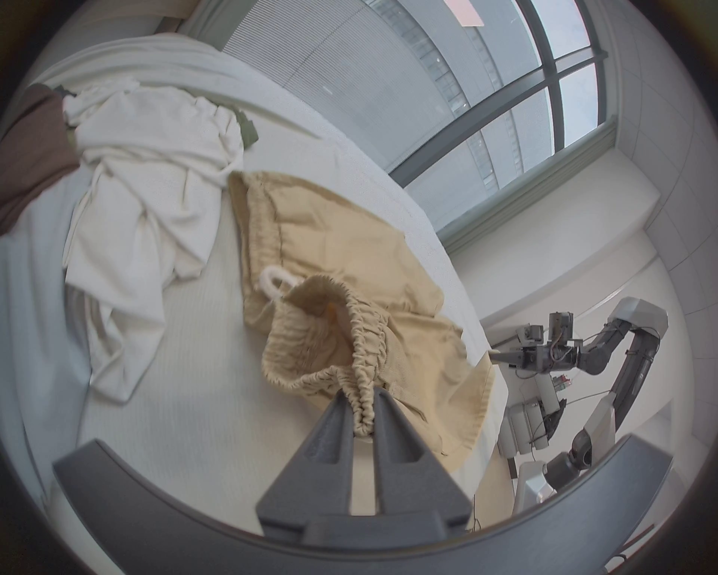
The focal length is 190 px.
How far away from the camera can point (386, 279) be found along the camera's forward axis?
11.08 inches

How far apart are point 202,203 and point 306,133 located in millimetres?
448

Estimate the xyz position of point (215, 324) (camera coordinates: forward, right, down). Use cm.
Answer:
(11.6, -10.2, 2.5)

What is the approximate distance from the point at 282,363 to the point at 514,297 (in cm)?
210.5

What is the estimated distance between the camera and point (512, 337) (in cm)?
185.0

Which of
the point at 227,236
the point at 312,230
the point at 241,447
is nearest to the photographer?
the point at 241,447

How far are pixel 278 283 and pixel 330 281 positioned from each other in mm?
52

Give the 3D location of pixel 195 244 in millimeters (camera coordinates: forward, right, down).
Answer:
(111, -118, -32)

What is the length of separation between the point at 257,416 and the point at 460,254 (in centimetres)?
220.7

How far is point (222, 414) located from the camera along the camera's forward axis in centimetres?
9.2

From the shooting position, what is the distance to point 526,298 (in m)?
1.529

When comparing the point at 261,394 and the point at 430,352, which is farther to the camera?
the point at 430,352

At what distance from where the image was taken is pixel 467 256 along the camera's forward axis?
187.4 centimetres

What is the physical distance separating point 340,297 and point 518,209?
7.242 feet

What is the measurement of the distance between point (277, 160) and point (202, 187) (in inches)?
7.44

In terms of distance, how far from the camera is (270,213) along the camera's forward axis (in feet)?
0.547

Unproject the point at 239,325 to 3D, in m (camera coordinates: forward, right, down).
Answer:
(0.130, -0.090, 0.028)

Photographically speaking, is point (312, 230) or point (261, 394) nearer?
point (261, 394)

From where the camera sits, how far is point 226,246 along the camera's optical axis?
146 mm

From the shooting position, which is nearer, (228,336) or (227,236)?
(228,336)

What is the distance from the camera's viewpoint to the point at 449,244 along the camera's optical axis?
1775 mm

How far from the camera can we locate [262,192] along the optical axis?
16.9 centimetres

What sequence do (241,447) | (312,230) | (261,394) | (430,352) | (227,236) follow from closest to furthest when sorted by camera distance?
(241,447), (261,394), (227,236), (312,230), (430,352)
